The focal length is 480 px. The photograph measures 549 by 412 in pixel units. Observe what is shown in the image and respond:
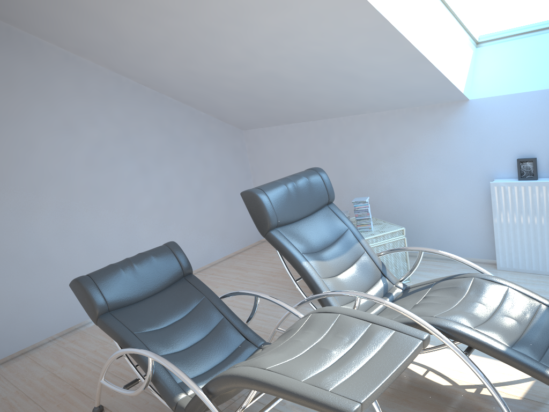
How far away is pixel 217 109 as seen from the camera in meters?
5.45

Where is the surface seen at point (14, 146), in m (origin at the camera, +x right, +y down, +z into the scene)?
(-2.28, -0.52, 4.16)

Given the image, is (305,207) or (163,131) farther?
(163,131)

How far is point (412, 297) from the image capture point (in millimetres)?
3004

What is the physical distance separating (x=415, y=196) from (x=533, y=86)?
1422 millimetres

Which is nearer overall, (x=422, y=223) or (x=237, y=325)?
(x=237, y=325)

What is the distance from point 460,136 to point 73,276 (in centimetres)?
382

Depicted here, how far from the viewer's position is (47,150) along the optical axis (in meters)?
4.36

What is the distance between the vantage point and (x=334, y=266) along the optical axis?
10.3 ft

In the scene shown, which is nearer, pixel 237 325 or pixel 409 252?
pixel 237 325

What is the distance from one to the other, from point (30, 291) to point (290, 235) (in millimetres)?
2647

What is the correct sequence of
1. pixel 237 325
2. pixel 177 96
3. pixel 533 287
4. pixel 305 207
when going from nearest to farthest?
1. pixel 237 325
2. pixel 305 207
3. pixel 533 287
4. pixel 177 96

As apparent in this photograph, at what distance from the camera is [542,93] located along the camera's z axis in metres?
3.71

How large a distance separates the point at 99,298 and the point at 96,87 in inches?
104

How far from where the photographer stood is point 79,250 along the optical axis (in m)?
4.59

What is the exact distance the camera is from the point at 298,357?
2.05m

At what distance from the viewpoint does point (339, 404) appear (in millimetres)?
1674

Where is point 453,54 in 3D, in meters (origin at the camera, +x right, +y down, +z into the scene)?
(1.46, -1.22, 3.86)

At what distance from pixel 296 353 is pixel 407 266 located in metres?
2.43

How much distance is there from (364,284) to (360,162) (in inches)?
83.4

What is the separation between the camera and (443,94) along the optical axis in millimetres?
4079

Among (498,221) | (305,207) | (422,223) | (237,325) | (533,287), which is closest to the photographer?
(237,325)

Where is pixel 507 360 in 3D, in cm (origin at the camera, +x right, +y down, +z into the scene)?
(108, 71, 220)
